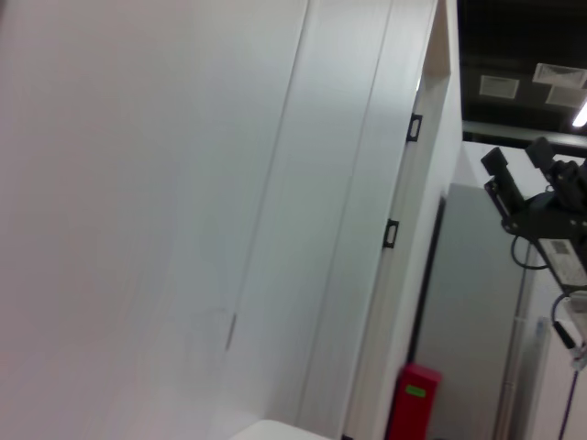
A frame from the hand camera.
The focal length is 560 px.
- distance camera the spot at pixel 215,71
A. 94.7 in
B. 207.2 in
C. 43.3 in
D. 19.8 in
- D
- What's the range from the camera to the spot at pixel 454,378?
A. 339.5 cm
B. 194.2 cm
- B
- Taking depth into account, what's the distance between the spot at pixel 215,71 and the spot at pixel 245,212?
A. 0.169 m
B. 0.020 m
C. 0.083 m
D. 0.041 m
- A
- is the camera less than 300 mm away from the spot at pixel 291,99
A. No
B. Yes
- A
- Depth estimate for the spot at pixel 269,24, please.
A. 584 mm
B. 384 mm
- A
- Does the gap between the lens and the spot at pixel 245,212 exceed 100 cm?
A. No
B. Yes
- A
